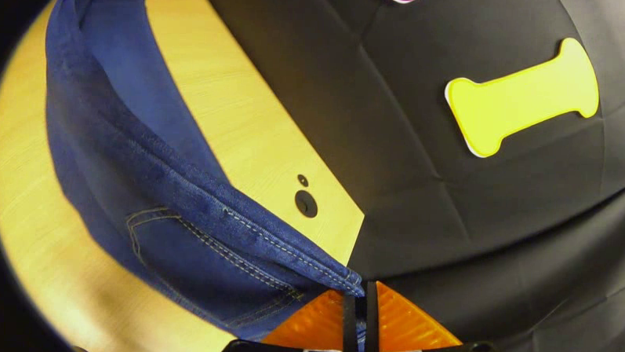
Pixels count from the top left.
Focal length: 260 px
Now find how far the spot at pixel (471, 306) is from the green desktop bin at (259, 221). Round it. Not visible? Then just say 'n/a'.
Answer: n/a
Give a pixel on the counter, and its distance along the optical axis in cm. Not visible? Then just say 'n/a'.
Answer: (229, 110), 40 cm
